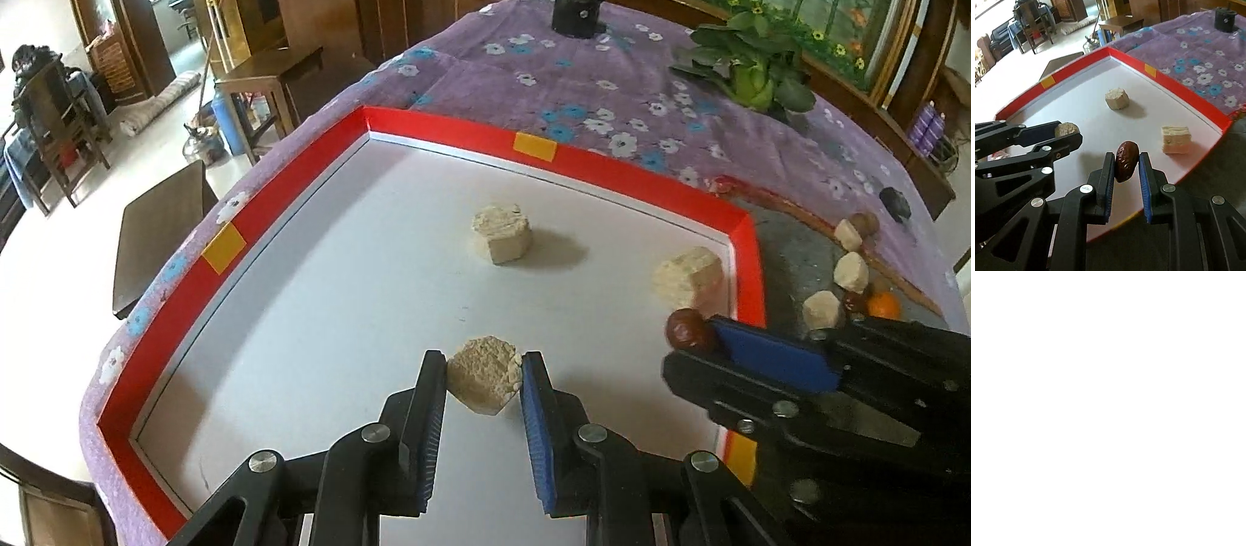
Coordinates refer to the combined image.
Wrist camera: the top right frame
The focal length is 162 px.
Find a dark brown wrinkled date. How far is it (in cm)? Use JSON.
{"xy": [1126, 161], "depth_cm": 11.2}
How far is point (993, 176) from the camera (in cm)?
7.3
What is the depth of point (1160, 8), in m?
1.167
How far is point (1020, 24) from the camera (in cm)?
207.5
